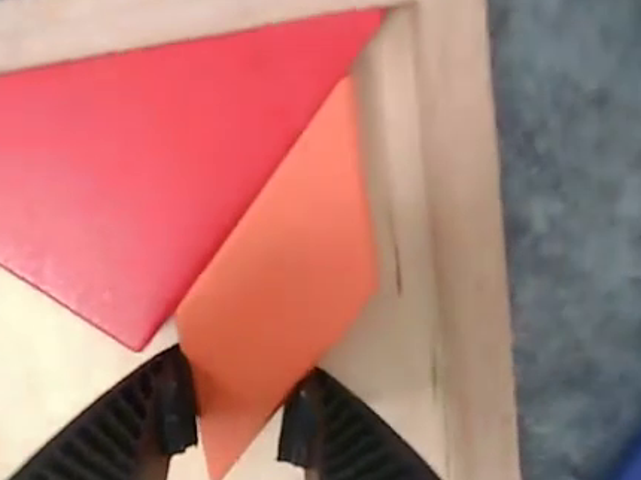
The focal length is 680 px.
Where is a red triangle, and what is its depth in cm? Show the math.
Position in the image: (100, 173)
Opposite edges: (81, 60), (132, 348)
Apparent size = sqrt((132 - 81)^2 + (348 - 60)^2) = 292 px
Actual size: about 5.0 cm
Distance from the camera = focal length * actual size / apparent size = 680 * 5.0 / 292 = 11.6 cm
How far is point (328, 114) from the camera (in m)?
0.110
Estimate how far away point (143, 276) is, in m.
0.120
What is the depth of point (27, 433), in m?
0.135
